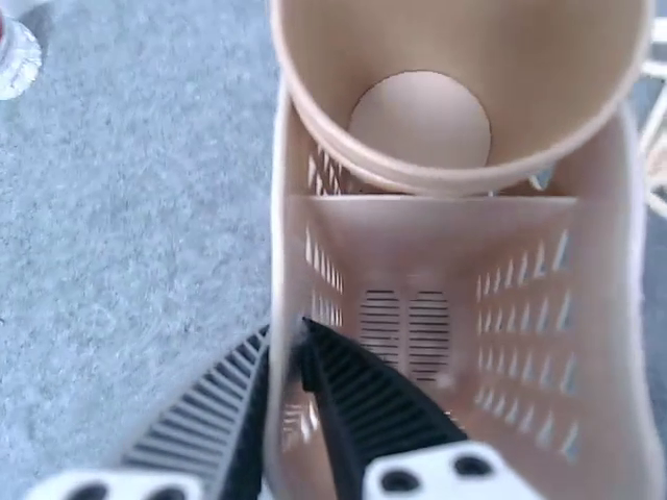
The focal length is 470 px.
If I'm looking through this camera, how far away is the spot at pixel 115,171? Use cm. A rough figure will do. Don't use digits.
twenty-seven centimetres

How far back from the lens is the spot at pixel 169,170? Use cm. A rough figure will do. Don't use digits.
twenty-six centimetres

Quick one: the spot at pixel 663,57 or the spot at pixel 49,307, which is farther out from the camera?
the spot at pixel 49,307

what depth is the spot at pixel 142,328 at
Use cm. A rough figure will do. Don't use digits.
twenty-five centimetres

